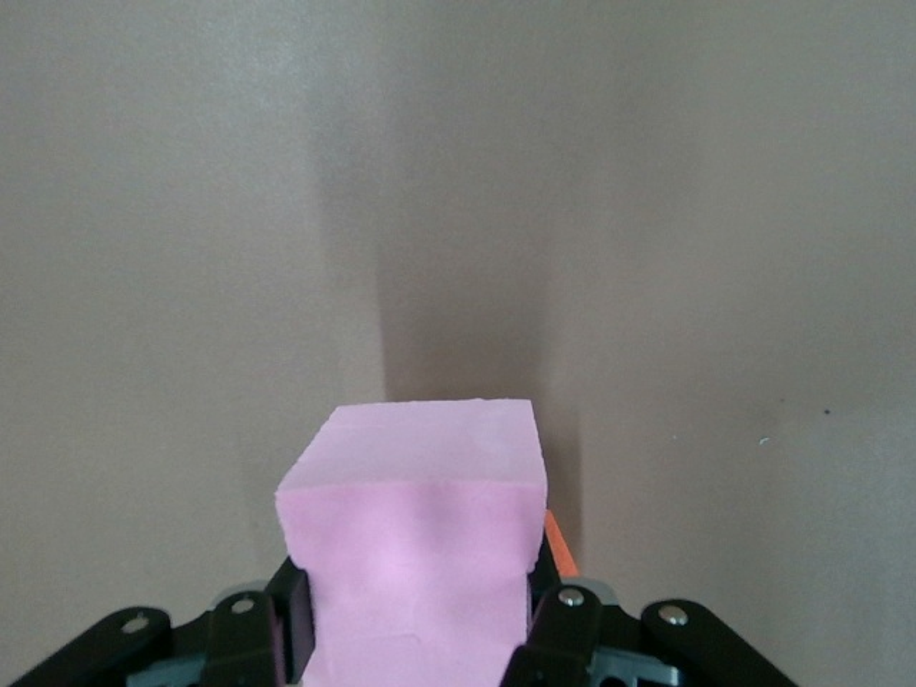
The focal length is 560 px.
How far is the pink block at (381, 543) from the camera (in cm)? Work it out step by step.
Physical size ~ 5.7 cm
Opposite edges: (286, 543), (538, 543)
Apparent size = 538 - 286 = 252 px
Depth = focal length * physical size / apparent size = 560 * 5.7 / 252 = 12.7 cm
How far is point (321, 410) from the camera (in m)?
0.230
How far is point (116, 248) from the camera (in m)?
0.214
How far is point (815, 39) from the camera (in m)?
0.210
